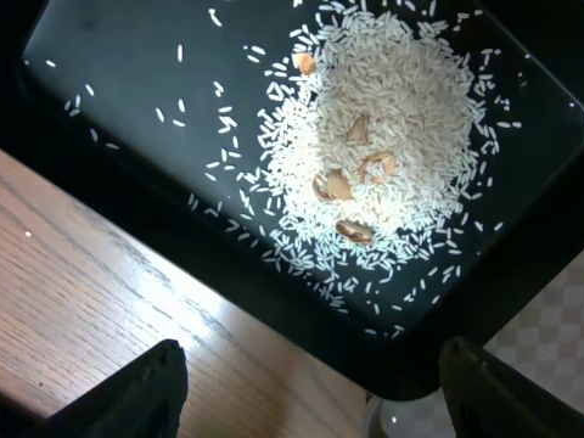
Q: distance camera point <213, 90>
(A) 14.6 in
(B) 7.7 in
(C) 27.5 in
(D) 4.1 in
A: (B)
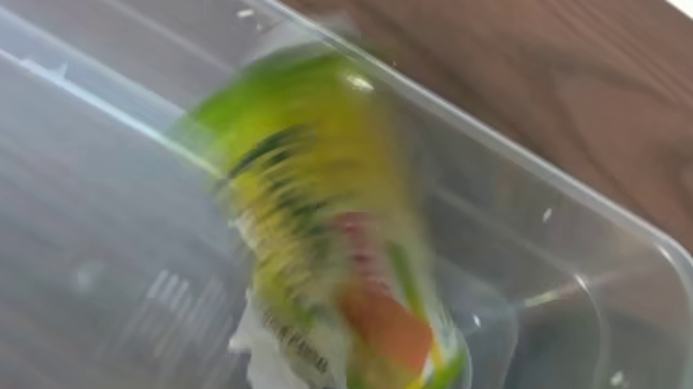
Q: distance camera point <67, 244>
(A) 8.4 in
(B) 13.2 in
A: (A)
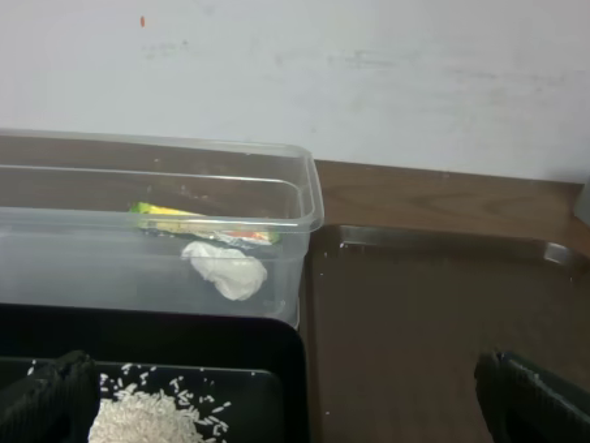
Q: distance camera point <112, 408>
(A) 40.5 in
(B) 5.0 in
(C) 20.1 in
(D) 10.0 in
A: (D)
